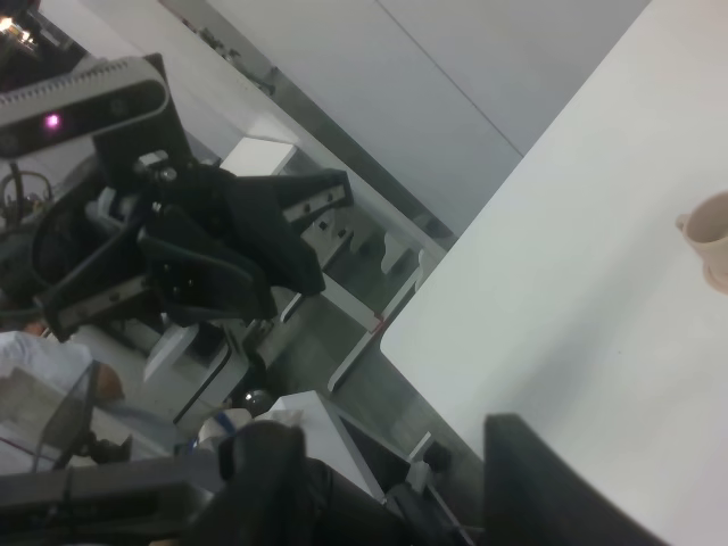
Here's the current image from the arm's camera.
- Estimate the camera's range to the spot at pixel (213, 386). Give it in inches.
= 126.2
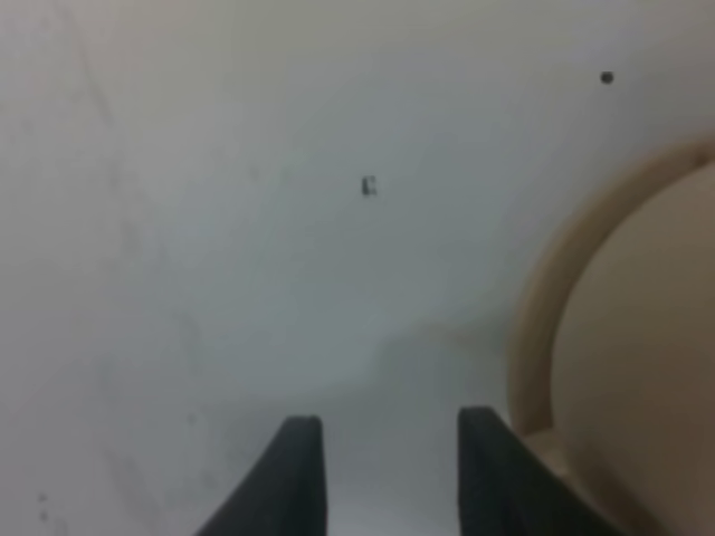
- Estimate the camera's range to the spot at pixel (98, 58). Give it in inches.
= 6.0
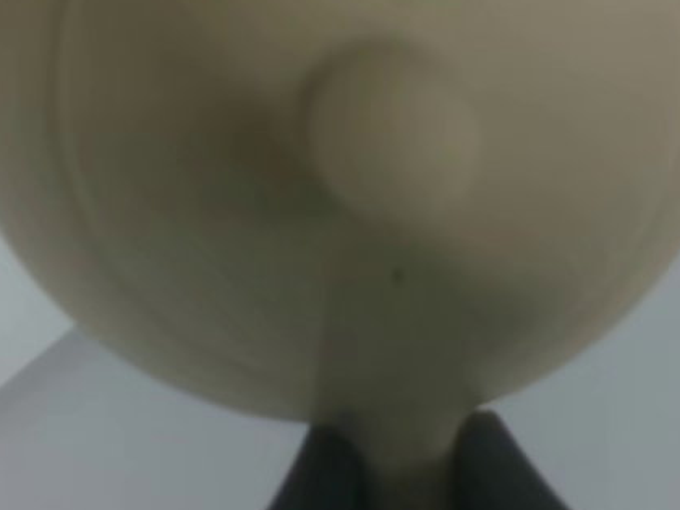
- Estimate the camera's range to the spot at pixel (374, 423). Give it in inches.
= 4.0
